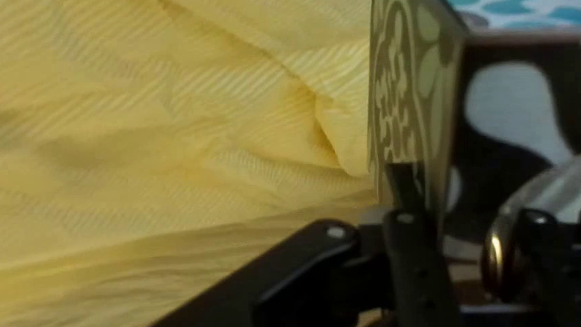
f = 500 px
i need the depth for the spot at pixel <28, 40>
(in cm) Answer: approx. 35.9 centimeters
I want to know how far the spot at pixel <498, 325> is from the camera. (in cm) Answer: approx. 9.0 centimeters
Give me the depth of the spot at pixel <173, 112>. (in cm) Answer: approx. 48.6 centimeters
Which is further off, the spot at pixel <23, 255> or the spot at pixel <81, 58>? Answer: the spot at pixel <23, 255>
